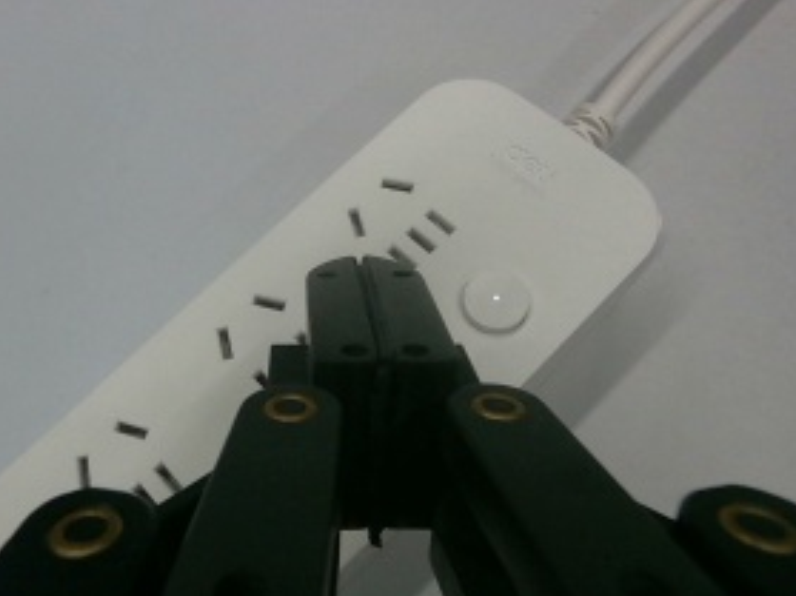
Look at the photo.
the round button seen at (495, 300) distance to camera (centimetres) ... 13.5
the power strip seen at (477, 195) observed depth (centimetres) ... 14.5
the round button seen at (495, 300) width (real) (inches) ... 0.6
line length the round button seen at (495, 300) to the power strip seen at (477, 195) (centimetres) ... 2.7
